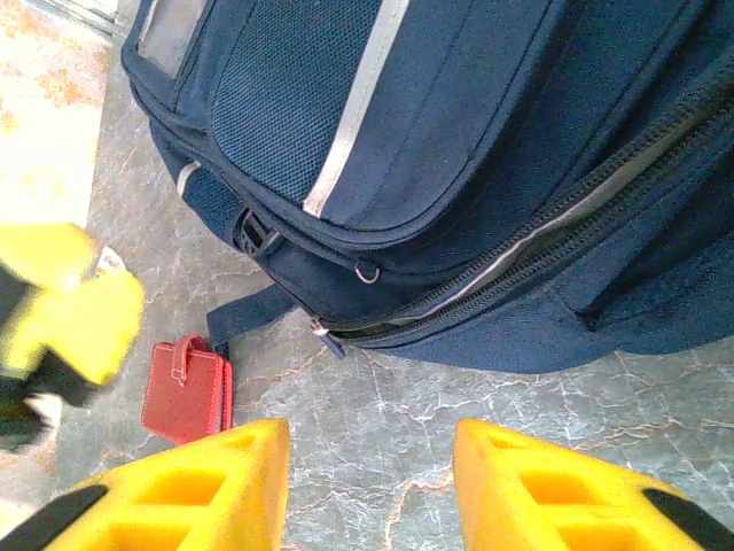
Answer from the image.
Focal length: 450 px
If I drew a straight line from the spot at pixel (438,343) to the spot at pixel (158,450), how long would it be (cm)?
=> ~30.7 cm.
If I drew a straight line from the spot at pixel (91,364) to the spot at pixel (611,421), how long would it be (cm)?
=> ~26.1 cm.
If I drew a straight line from the spot at pixel (101,254) to the spot at pixel (479,444), how long would it be (cm)?
=> ~56.1 cm.
Find the distance between the spot at pixel (13,211) and the camera. Measure in cm.
=> ~57.4 cm.
Camera-to-spot at pixel (91,364) range (cm)?
=> ~24.8 cm.
